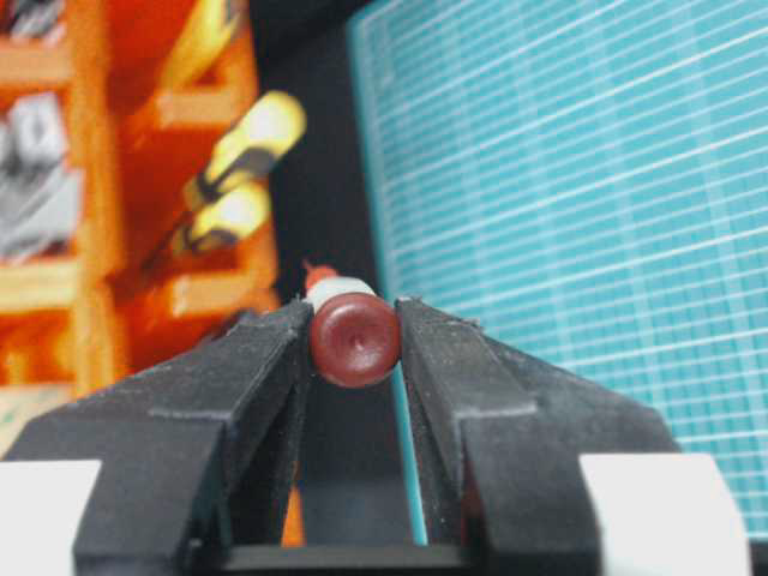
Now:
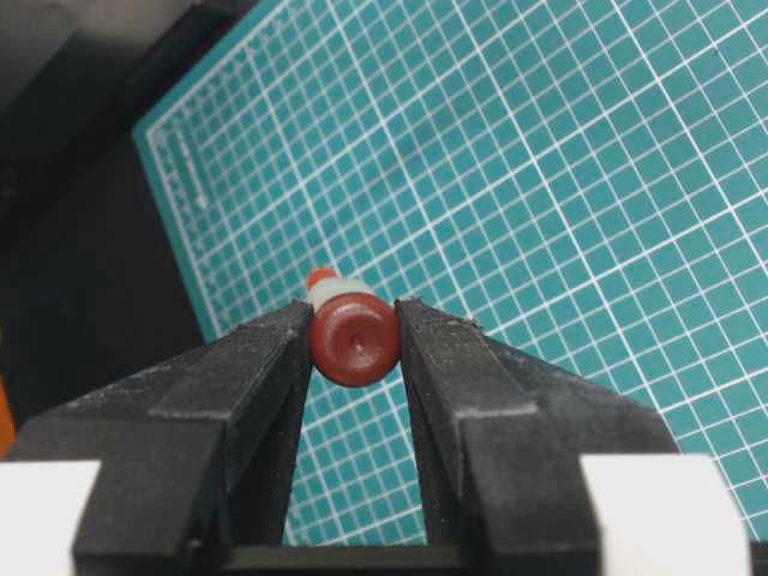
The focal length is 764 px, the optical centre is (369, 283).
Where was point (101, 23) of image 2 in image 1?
out of view
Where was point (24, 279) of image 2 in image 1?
hidden
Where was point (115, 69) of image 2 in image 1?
out of view
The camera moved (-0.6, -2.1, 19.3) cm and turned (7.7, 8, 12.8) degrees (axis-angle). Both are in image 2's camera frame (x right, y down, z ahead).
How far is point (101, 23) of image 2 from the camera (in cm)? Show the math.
Same point in image 1: out of view, so can't triangulate
Depth ≈ 39.5 cm
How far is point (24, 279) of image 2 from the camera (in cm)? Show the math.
Same point in image 1: hidden, so can't triangulate
Depth ≈ 47.5 cm
